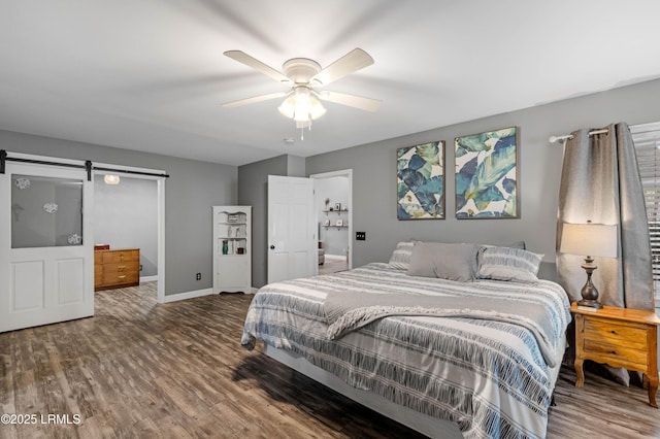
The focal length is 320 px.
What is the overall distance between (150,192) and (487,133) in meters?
6.89

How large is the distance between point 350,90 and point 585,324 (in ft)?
8.83

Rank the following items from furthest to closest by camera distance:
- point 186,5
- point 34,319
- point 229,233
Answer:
point 229,233, point 34,319, point 186,5

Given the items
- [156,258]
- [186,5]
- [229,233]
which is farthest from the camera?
[156,258]

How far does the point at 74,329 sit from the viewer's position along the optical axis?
3859 millimetres

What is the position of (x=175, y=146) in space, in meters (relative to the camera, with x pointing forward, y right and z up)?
(4.72, -2.30, 1.08)

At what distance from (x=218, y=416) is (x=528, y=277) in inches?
105

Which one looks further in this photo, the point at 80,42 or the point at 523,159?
the point at 523,159

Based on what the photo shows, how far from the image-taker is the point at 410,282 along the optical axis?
2.79m

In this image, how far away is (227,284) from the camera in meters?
5.70

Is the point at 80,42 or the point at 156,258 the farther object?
the point at 156,258

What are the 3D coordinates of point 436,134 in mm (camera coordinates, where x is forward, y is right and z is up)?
(3857, 1300, 1037)

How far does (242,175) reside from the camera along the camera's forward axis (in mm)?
6117

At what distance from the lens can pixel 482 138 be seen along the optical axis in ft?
11.4

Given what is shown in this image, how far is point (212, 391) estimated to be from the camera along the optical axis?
2.41 metres

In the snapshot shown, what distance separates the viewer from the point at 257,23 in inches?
71.6

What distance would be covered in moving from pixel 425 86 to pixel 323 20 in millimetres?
1203

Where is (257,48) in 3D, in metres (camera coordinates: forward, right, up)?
(2.09, -0.48, 1.12)

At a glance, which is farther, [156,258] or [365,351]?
[156,258]

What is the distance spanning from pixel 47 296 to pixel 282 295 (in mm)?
3571

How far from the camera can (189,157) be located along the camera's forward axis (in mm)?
5402

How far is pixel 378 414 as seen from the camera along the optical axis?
2137mm

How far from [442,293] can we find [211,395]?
1.90 metres
